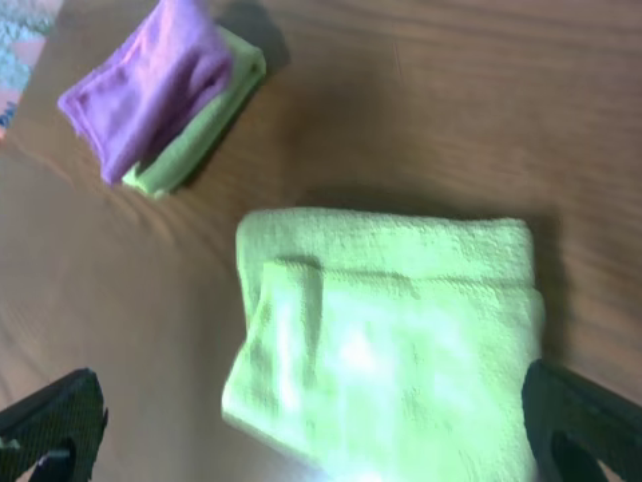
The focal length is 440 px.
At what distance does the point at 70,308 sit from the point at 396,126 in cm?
36.4

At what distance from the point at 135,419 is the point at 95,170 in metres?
0.28

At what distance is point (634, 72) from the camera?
0.21 m

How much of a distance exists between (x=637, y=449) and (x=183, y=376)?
299mm

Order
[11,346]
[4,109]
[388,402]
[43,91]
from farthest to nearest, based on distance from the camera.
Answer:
[4,109]
[43,91]
[11,346]
[388,402]

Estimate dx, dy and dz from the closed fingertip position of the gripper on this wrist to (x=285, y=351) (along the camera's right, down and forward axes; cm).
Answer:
(-1.4, 2.2, 12.5)

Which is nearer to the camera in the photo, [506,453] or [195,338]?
[506,453]

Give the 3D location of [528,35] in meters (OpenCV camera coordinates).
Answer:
(0.114, -0.112, 0.240)

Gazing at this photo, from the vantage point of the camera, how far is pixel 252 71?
0.35 metres

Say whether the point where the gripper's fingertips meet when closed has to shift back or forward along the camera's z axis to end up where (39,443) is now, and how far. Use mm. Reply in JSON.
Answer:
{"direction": "back", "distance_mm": 22}

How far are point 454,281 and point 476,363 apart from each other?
0.04 meters

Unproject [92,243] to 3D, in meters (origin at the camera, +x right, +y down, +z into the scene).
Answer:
(-0.233, 0.002, 0.431)

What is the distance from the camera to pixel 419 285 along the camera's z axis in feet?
0.65

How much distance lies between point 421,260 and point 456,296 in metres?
0.02

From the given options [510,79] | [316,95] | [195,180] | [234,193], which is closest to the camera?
[510,79]

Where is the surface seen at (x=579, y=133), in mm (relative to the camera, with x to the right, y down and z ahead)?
(125, -52, 214)

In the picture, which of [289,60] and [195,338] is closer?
[195,338]

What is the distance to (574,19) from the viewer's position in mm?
229

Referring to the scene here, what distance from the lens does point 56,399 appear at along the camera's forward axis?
0.255 ft

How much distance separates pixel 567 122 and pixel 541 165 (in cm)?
2.4

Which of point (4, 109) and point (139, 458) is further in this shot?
point (4, 109)

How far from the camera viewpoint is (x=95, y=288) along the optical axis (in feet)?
1.34

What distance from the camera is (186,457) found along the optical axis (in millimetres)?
295

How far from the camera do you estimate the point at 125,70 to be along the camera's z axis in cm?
37.4

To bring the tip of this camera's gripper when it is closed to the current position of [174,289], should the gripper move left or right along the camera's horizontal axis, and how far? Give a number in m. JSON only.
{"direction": "left", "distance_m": 0.114}

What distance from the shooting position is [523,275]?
18.5 cm

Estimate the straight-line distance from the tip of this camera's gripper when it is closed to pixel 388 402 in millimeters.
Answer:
110
